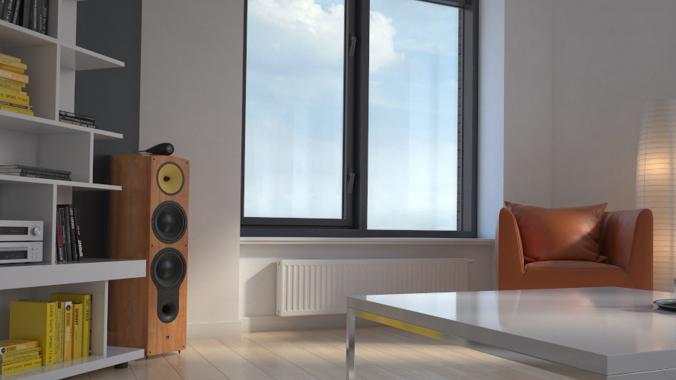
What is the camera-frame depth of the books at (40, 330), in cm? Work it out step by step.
Edge pixels: (43, 300), (43, 365)
Real span across the view ≈ 27.5 cm
Span in the image = 365 - 300 = 65 px
Focal length ≈ 680 px
Depth = focal length × real span / span in the image = 680 × 27.5 / 65 = 287.7 cm
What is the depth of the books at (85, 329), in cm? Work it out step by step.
Edge pixels: (82, 293), (82, 355)
Real span across the view ≈ 27.8 cm
Span in the image = 355 - 293 = 62 px
Depth = focal length × real span / span in the image = 680 × 27.8 / 62 = 304.9 cm
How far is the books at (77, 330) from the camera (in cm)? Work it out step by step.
Edge pixels: (77, 303), (77, 357)
Real span across the view ≈ 24.1 cm
Span in the image = 357 - 303 = 54 px
Depth = focal length × real span / span in the image = 680 × 24.1 / 54 = 303.5 cm
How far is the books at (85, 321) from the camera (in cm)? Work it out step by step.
Edge pixels: (83, 293), (83, 356)
Real span across the view ≈ 28.2 cm
Span in the image = 356 - 293 = 63 px
Depth = focal length × real span / span in the image = 680 × 28.2 / 63 = 304.4 cm
